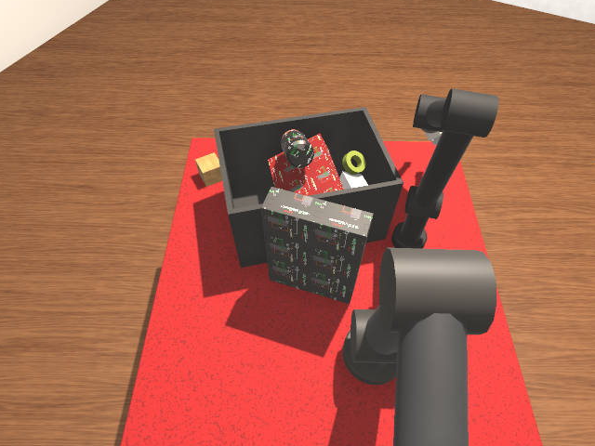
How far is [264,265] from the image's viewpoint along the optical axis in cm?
100.9

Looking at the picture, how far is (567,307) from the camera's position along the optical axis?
168.5 centimetres

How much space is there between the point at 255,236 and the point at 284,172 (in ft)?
0.638

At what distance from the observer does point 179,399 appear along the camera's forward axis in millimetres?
825

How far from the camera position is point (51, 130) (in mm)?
2315

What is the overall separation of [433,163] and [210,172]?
24.15 inches

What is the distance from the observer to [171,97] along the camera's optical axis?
8.173 ft

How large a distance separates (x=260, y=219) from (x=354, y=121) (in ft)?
1.245

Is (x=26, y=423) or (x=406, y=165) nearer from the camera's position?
(x=406, y=165)

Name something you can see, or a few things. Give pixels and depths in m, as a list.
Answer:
- block (209,169): 1.118 m
- jar (297,149): 0.898 m
- box (313,242): 0.787 m

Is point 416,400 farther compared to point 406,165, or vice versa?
point 406,165

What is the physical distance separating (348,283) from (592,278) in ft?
4.942

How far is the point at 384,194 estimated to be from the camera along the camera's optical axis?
35.18 inches

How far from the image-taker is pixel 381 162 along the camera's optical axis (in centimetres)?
95.2

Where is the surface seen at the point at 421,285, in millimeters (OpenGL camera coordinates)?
(135, -68, -436)

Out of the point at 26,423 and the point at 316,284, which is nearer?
the point at 316,284

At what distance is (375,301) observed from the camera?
95.1 centimetres

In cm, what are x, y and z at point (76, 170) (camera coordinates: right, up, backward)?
(-113.9, 27.0, -214.0)
